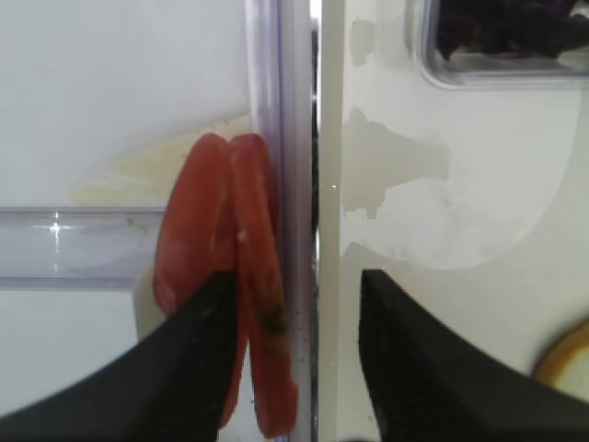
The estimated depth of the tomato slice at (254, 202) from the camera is 11.3cm.
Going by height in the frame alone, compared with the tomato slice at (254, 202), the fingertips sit lower.
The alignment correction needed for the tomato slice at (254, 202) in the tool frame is 1.1cm to the left and 2.8cm up.
